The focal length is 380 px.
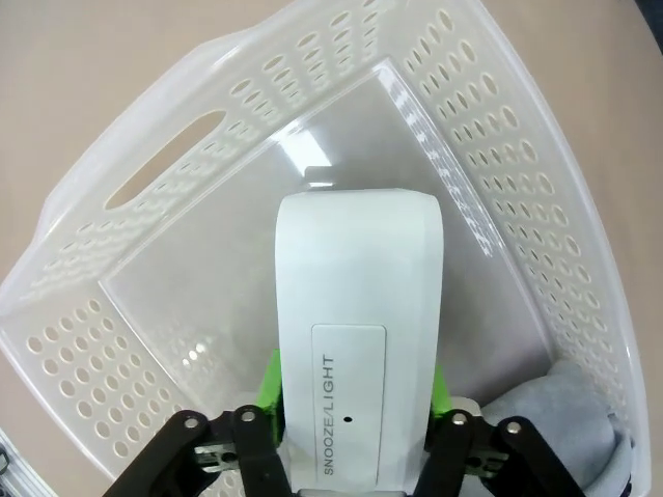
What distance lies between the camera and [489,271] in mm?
180

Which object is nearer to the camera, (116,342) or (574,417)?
(574,417)

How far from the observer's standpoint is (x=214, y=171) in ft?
0.559

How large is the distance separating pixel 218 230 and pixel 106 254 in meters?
0.060

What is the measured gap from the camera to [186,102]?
102 millimetres

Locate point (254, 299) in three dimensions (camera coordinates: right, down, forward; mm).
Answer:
(-39, 26, 186)

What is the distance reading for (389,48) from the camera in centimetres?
15.1

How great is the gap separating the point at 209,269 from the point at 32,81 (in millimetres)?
175

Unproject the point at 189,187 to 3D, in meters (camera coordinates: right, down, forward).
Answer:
(-0.068, -0.029, 0.169)

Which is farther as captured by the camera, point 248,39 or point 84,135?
point 84,135

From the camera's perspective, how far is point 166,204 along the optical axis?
0.169 m

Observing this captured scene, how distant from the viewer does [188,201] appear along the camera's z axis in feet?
0.579

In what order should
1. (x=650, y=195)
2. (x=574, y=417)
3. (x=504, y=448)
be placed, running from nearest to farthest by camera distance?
(x=504, y=448) → (x=574, y=417) → (x=650, y=195)

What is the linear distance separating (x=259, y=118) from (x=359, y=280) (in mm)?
88

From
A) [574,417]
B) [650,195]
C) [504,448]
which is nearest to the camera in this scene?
[504,448]

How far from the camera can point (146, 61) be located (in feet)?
0.542

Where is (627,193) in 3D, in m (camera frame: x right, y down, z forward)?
(0.174, -0.033, 0.171)

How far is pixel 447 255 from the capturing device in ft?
0.589

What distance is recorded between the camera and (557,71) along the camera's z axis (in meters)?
0.161

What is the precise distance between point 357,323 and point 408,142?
0.104 metres

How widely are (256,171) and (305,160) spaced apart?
0.024 m

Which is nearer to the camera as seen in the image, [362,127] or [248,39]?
[248,39]

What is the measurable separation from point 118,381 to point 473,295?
0.189m
